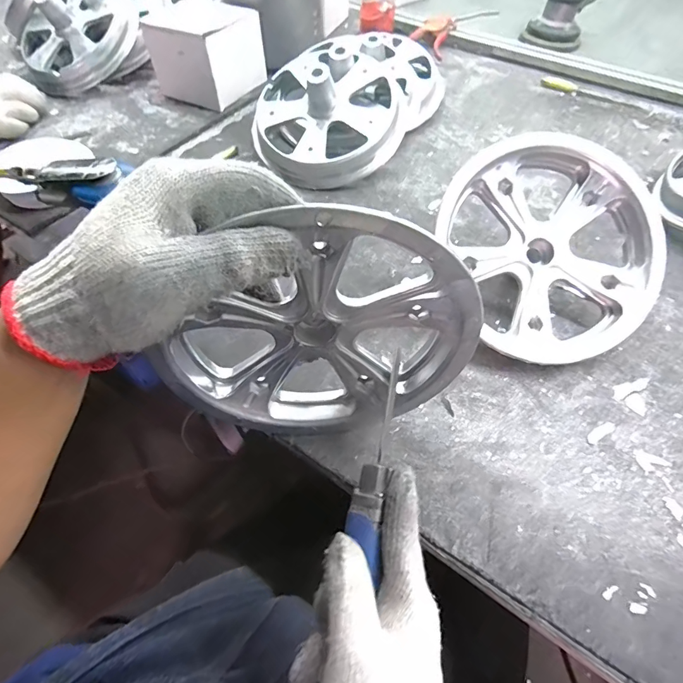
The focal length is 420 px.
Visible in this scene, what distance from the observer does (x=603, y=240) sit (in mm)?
499

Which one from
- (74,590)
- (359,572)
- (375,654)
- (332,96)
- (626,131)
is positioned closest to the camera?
(375,654)

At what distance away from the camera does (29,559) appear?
90.5 cm

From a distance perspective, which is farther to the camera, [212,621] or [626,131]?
[626,131]

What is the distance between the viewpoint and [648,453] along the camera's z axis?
1.165 feet

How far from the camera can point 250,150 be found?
2.009 feet

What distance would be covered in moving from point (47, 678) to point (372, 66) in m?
0.75

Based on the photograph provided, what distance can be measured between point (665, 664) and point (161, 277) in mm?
389

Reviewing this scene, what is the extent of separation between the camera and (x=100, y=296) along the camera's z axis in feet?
0.63

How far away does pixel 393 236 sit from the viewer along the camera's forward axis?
21.8 cm

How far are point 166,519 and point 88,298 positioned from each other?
100.0 centimetres

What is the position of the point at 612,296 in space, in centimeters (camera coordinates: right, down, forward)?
(26.3, -4.3, 40.6)

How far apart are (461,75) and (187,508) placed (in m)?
1.11

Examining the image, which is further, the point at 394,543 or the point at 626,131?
the point at 626,131

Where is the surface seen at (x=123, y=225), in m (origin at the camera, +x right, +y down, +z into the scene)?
(-0.101, -0.053, 0.192)

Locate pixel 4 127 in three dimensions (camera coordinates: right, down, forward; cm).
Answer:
(-48.5, -30.9, 60.3)

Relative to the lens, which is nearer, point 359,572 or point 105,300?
point 105,300

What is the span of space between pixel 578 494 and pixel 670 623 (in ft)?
0.30

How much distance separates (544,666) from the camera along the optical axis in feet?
2.73

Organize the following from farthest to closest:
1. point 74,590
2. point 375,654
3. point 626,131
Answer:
point 74,590 → point 626,131 → point 375,654

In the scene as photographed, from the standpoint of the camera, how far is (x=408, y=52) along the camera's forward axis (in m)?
0.65

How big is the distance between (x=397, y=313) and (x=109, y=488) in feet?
3.24

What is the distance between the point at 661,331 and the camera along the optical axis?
427 millimetres
